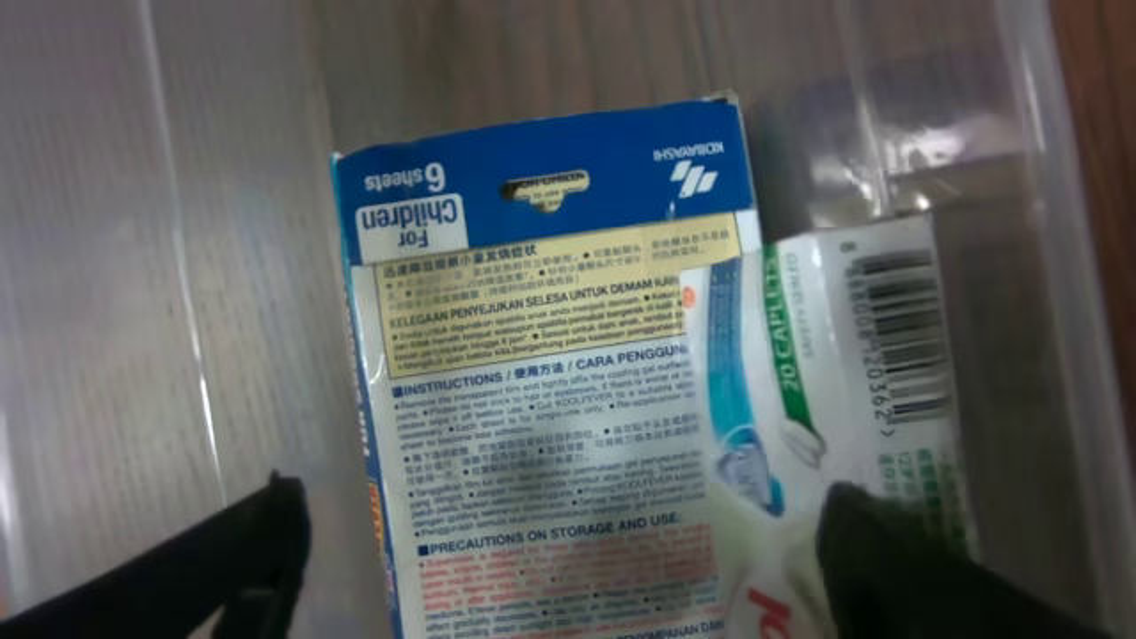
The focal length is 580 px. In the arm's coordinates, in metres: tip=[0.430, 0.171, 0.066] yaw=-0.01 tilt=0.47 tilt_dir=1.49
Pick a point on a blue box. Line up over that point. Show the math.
Blue box: at (535, 391)
Spot straight below the gripper: (556, 471)
Offset right in the image ~ -0.005 m
Offset up in the image ~ 0.019 m
Image right, in the arm's axes = (cos(yaw), sin(yaw)) = (cos(-0.01), sin(-0.01)) = (1.000, -0.010)
Image up, in the arm's axes = (-sin(yaw), cos(yaw)) = (0.010, 1.000)
Move = offset right * image right + offset up * image up = -0.005 * (1.000, -0.010) + 0.019 * (0.010, 1.000) = (-0.005, 0.019) m
Goal = tip + move = (0.430, 0.171) + (-0.005, 0.019) = (0.425, 0.190) m
Distance to move = sqrt((-0.005)**2 + 0.019**2) = 0.01965 m
Lined up to begin with (within 0.02 m)? 0.01965 < 0.02, so yes
